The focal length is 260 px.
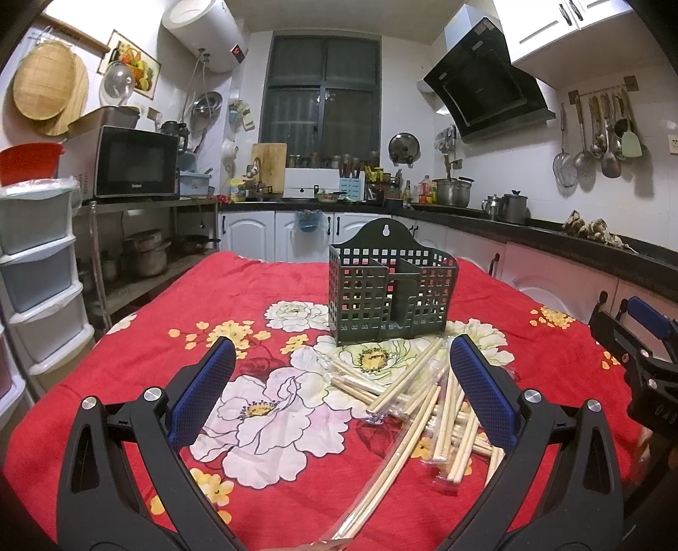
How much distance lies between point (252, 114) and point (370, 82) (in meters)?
1.226

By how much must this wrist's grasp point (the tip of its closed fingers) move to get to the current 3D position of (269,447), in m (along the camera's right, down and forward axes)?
(-0.054, 0.104, 0.033)

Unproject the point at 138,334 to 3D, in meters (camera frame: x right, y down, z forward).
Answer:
(-0.285, 0.093, 0.284)

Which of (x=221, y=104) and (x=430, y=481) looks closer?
(x=430, y=481)

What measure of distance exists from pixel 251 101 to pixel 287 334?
2.509m

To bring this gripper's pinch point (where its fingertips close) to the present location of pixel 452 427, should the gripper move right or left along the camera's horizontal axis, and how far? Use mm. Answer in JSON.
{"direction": "right", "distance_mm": 99}

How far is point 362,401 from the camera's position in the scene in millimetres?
232

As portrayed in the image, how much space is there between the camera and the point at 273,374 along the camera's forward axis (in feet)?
0.855

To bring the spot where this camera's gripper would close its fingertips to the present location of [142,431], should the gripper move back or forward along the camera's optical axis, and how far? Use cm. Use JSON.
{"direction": "back", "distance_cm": 8.7}

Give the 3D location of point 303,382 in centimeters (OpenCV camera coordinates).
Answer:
(-3.7, 11.7, 25.3)

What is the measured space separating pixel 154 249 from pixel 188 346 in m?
0.974

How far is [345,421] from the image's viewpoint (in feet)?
0.660

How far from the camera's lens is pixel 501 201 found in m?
1.147

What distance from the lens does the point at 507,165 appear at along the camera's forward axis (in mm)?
1241

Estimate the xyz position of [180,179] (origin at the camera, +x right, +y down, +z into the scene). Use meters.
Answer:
(-0.906, -0.519, 1.239)

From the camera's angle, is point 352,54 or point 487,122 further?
point 352,54

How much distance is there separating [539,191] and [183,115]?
2.430 meters

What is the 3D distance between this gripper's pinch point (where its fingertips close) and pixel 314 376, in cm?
15.7

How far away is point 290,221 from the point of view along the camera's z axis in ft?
5.869

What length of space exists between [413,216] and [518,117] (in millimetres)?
865

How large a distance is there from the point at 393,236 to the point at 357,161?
210.7 cm

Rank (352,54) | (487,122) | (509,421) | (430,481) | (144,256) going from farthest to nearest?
(352,54), (487,122), (144,256), (430,481), (509,421)

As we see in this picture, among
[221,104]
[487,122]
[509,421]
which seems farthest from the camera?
[221,104]

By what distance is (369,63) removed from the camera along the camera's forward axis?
210.2 centimetres

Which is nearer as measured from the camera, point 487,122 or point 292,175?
point 487,122

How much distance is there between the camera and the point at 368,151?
2313mm

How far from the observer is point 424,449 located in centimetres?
16.8
